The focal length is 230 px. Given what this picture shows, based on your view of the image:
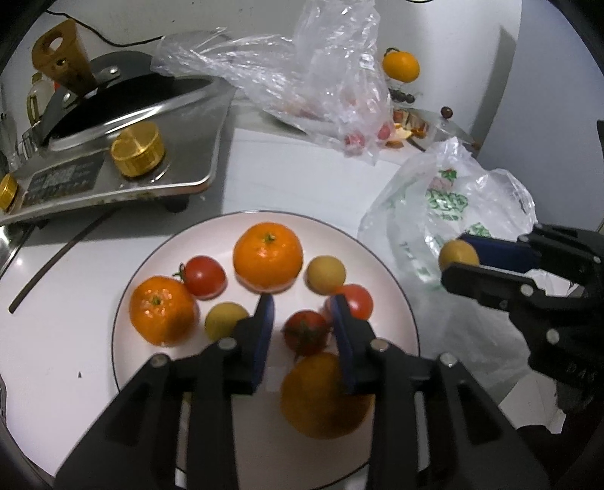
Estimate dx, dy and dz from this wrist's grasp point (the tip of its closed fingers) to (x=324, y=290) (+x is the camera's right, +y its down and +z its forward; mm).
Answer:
(16, -4, 18)

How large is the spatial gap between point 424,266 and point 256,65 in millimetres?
385

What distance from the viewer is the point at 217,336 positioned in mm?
111

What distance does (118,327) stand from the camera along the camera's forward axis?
0.095 m

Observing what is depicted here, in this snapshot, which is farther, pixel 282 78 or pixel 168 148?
pixel 282 78

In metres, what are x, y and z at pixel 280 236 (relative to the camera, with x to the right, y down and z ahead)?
(-0.012, -0.004, 0.137)

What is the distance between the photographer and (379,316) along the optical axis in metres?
0.139

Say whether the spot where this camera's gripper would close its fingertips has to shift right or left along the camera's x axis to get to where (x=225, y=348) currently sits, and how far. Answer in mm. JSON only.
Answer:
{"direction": "left", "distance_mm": 27}

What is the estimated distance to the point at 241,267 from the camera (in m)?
0.133

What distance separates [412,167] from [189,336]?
0.261 m

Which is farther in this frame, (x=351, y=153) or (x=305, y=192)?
(x=351, y=153)

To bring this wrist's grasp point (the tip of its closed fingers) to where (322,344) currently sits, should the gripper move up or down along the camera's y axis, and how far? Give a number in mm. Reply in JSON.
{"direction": "down", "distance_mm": 19}

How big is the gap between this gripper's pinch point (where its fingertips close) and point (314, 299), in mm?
26

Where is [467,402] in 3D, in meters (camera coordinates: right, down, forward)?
(0.054, 0.051, 0.046)

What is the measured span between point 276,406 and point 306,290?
3.18 inches

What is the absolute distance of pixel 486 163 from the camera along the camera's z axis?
1.793 ft

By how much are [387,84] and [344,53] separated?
31.5 cm

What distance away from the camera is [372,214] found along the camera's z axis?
0.211 meters

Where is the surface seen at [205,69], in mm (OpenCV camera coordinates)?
(-138, -252, 244)

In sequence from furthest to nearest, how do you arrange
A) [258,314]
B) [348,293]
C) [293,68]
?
[293,68]
[348,293]
[258,314]

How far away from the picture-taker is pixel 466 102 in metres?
0.615

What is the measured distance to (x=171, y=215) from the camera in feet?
0.658

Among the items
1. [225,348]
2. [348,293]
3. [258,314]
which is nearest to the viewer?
[225,348]

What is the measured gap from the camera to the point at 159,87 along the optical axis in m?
0.211

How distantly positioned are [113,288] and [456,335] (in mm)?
283

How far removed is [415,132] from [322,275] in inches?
16.85

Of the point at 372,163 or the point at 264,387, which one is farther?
the point at 372,163
